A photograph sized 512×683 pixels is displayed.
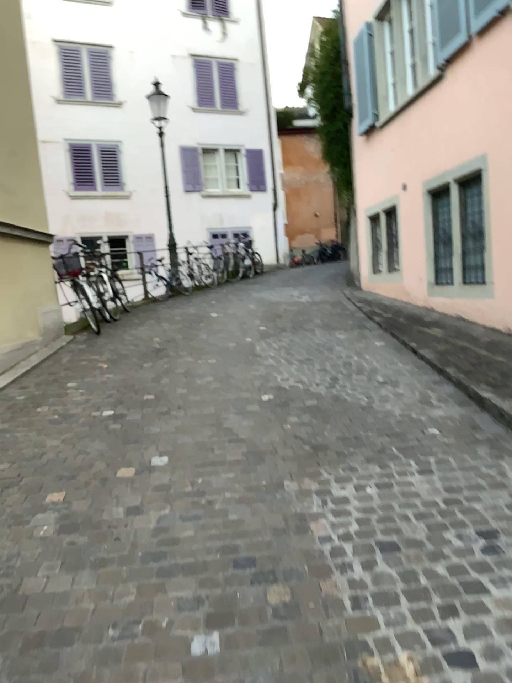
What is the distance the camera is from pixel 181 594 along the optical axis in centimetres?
207

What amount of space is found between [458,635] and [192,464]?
170 cm

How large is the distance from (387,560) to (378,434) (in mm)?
1277

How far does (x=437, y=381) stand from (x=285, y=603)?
2.80m

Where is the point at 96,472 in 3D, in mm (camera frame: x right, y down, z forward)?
(-861, 749, 3100)

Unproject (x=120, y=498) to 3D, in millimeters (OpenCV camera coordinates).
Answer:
(-657, 803, 2789)

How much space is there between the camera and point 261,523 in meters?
2.52

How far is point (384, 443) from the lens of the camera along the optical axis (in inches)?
130

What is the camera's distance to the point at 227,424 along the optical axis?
3764 mm

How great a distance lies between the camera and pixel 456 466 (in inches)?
115

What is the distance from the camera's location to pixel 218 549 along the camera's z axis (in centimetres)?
233

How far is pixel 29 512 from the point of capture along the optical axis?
8.89ft

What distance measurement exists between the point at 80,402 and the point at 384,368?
244 cm

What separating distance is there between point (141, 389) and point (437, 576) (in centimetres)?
299

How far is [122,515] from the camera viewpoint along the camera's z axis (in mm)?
2635

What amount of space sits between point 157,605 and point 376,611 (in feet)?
2.49

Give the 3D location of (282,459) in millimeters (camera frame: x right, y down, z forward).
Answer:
(154, 693, 3176)

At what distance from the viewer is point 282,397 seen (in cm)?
423
